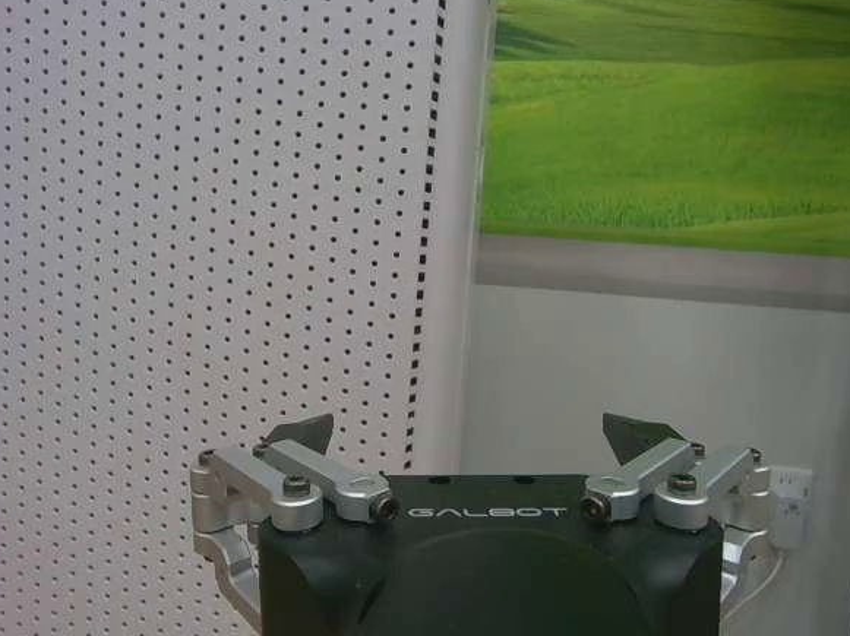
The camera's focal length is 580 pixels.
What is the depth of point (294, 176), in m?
0.46
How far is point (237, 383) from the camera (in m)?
0.49
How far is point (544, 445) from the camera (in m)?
0.98
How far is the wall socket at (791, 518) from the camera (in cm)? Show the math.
Actual size ≈ 12.2 cm
Edge pixels: (791, 468), (791, 549)
Apparent size = 549 − 468 = 81 px
Distance = focal length × actual size / apparent size = 580 × 12.2 / 81 = 87.4 cm
